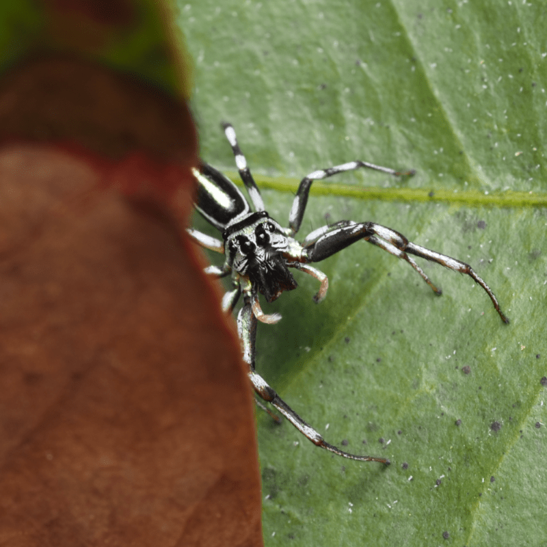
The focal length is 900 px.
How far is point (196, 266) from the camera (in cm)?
2.1
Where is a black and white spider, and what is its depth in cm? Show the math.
Pixel: (284, 252)
Edge pixels: (193, 173), (508, 321)
Size in the image = √((508 - 193)² + (321 - 173)²) = 348 px
Physical size ≈ 1.3 cm
Depth = focal length · physical size / size in the image = 900 · 1.3 / 348 = 3.4 cm
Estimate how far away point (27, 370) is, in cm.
2.3
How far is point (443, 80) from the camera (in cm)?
3.2
